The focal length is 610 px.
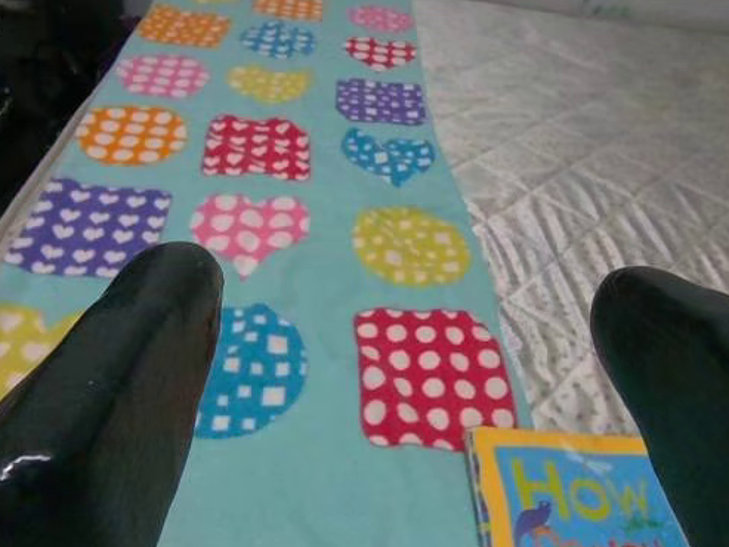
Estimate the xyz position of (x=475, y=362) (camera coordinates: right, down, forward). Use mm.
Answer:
(103, 83, 554)

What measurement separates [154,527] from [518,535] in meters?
0.42

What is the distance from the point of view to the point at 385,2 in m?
1.22

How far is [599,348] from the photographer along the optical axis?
0.10 m

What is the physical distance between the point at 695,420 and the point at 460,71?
41.08 inches

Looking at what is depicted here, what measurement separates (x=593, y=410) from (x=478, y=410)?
0.11 metres

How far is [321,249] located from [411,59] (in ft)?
1.80

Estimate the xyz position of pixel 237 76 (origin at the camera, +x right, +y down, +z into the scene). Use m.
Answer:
(-0.196, -0.304, 0.903)

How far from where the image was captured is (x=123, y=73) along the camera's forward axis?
2.797 feet

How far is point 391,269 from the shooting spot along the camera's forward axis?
633 mm

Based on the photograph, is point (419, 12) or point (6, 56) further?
point (419, 12)

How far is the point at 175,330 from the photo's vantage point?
7.9 centimetres

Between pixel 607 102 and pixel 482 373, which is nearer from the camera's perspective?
pixel 482 373

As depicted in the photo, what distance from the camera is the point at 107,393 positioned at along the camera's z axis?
0.06 metres

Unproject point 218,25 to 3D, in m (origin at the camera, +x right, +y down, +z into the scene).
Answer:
(-0.256, -0.432, 1.018)

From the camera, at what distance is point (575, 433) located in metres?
0.51

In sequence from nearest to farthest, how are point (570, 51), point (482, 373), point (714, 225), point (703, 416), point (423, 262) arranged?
point (703, 416), point (482, 373), point (423, 262), point (714, 225), point (570, 51)

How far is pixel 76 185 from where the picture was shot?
0.66 metres

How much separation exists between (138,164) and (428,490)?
50.1cm

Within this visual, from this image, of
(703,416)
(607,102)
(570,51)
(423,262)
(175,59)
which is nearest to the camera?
(703,416)

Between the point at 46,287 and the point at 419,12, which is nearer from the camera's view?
the point at 46,287

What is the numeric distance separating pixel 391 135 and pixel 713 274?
1.481 ft

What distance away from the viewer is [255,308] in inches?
22.33
